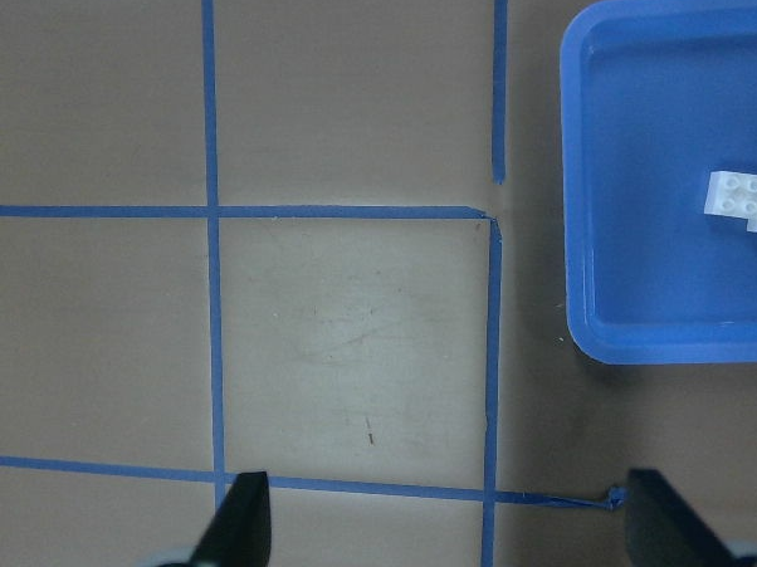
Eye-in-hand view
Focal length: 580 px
Question: What depth does the camera see the blue tray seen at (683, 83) at (mm)?
Answer: 441

Question: camera view, up or down, to get the fingers pointed at the blue tray
Answer: up

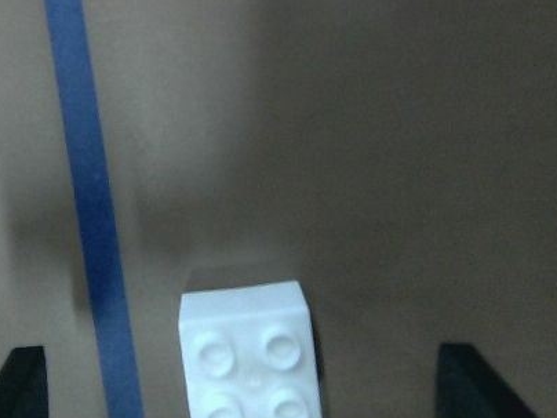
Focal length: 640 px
Question: What depth does the camera see the white block at (mm)?
Answer: 164

